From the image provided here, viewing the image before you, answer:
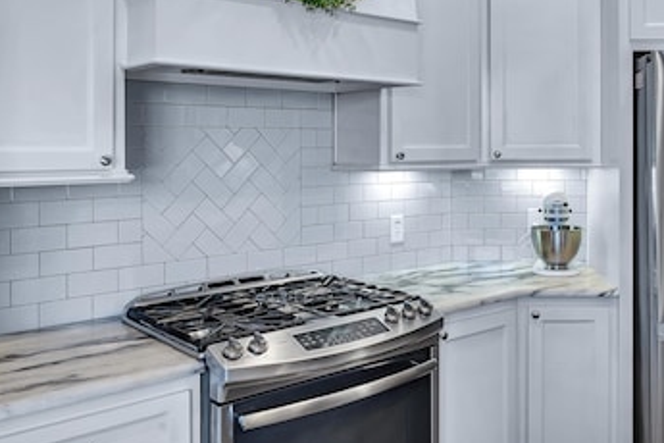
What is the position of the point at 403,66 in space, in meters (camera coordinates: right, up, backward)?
(0.24, 0.52, -2.46)

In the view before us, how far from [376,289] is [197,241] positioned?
0.62m

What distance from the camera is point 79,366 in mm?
1916

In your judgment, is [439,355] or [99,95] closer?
[99,95]

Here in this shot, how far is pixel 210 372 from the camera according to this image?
1.94m

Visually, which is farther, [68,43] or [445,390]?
[445,390]

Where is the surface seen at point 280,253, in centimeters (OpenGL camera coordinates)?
(-18, -11, -280)

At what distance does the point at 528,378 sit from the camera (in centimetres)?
279

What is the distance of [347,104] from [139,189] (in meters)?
0.83

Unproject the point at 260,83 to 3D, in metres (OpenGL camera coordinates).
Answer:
(-0.24, 0.47, -2.57)

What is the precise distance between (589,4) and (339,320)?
1.65 m

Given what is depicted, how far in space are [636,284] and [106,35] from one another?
197cm

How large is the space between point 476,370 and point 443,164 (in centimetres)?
78

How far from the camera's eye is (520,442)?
2.82 m

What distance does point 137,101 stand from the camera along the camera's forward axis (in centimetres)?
244

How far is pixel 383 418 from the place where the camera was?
225 centimetres

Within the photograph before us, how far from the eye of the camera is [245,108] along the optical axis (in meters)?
2.66

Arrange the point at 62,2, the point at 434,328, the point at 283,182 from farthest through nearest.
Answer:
the point at 283,182, the point at 434,328, the point at 62,2

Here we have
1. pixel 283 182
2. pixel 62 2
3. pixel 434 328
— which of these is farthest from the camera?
pixel 283 182

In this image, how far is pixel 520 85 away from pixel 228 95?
115 cm

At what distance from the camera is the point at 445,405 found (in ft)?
8.42

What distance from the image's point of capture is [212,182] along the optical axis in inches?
103

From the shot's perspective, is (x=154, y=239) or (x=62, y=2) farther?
(x=154, y=239)
